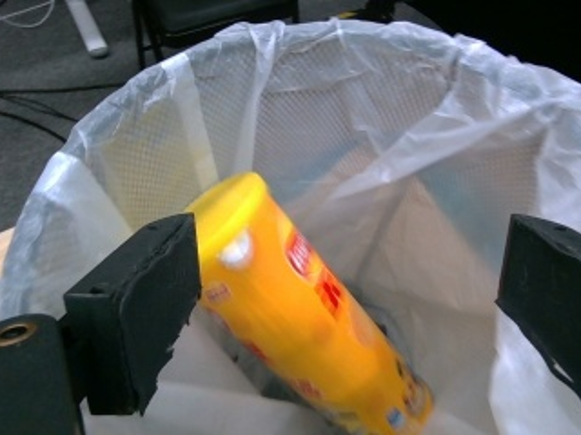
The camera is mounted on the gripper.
distance camera the spot at column 37, row 22
Give it in centimetres. 161.2 centimetres
What distance is the spot at column 384, row 149 from the camera at in centimetres? 23.2 centimetres
Does the gap between the lens and the spot at column 443, row 62 exceed 39 centimetres? No
